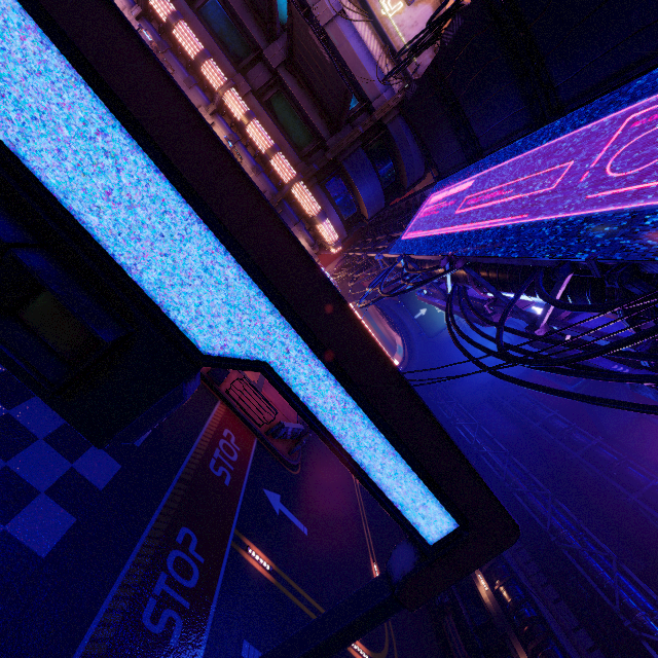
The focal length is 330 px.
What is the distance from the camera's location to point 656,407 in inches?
167

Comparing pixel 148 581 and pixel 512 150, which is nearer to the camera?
pixel 148 581

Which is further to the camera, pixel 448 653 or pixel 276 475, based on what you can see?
pixel 448 653

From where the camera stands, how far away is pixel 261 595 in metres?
10.0

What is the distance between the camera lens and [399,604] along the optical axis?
2.41 m

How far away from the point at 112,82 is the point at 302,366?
5.41ft

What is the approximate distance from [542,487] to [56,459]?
95.8 ft

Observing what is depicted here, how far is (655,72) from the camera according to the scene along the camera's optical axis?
6379 mm

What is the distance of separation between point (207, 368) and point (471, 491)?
15.6 meters

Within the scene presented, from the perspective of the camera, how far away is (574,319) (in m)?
8.39

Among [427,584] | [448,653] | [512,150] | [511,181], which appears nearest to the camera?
[427,584]

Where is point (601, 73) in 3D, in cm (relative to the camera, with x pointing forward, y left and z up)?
(798, -662, 619)

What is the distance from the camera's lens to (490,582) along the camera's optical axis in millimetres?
25188

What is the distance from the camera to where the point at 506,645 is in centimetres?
2019

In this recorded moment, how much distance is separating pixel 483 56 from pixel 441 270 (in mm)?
6918

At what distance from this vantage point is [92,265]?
5.53 ft

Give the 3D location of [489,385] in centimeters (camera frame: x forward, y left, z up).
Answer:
(4291, -2098, -731)

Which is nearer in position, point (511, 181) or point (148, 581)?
point (148, 581)

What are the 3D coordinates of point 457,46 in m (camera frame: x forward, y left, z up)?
(11.25, -4.38, 9.65)

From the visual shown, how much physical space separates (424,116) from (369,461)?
17.9m

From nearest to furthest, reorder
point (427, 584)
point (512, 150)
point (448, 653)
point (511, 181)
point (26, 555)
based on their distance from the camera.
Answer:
1. point (427, 584)
2. point (26, 555)
3. point (511, 181)
4. point (512, 150)
5. point (448, 653)

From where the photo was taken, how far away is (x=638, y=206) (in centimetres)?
493

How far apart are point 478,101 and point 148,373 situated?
48.9ft
